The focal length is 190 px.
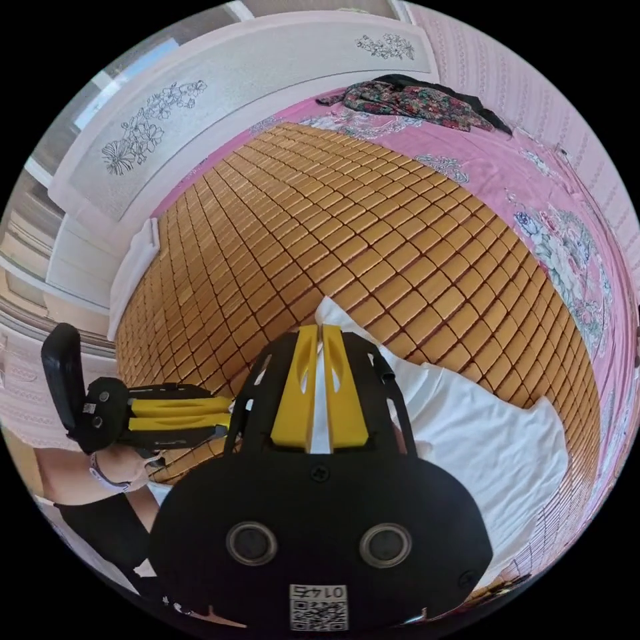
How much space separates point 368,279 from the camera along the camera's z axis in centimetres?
19.5

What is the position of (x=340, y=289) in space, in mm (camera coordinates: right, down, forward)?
(23, -41, 199)

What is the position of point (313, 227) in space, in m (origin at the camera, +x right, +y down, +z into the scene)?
(-0.008, -0.133, 0.232)

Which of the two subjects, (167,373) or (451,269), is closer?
(451,269)

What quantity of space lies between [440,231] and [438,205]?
54mm

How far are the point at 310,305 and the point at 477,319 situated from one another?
7.19 inches

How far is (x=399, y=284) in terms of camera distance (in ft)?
0.61

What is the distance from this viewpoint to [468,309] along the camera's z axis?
0.16 metres

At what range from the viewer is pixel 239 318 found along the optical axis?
225 mm

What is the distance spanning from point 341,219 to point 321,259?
6.9cm

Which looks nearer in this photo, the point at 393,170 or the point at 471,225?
the point at 471,225

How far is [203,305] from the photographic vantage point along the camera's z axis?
250mm

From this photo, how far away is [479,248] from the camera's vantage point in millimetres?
170

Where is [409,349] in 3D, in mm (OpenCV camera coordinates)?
(86, 22, 167)

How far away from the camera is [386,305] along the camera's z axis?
0.18 meters

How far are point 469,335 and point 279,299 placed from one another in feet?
0.70

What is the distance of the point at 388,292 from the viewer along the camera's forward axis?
0.609 feet

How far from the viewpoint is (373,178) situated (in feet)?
0.77

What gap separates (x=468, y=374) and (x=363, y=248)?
0.18m

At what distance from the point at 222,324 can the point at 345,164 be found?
340 millimetres

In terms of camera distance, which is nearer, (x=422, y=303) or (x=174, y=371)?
(x=422, y=303)
